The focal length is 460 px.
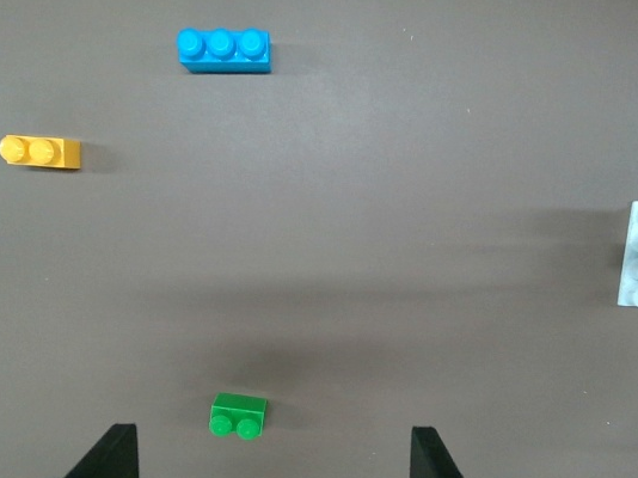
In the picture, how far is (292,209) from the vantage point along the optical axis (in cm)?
54.7

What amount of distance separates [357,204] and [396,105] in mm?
120

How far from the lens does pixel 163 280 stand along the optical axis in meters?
0.552

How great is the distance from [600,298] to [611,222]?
0.092 m

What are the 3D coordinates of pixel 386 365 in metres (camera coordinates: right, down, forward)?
(0.084, 0.157, 0.571)

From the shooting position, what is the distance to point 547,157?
0.550 metres

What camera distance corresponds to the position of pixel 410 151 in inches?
21.41

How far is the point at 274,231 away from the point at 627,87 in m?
0.438

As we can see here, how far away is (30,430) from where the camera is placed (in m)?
0.568

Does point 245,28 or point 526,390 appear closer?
point 245,28

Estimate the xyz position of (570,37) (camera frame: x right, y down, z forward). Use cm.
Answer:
(28.3, -22.6, 53.6)

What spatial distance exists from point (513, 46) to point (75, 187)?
0.528 m

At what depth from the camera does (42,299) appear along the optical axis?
1.804 ft

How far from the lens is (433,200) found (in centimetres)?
55.1

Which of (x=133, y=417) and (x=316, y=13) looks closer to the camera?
(x=316, y=13)

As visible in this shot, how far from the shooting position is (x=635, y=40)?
0.538 m

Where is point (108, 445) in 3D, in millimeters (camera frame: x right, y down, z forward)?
(-73, 71, 154)

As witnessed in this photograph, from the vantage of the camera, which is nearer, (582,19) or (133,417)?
(582,19)

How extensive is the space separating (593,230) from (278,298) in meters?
0.386

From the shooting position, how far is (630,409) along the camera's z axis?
58.7 centimetres

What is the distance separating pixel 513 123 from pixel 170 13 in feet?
1.336
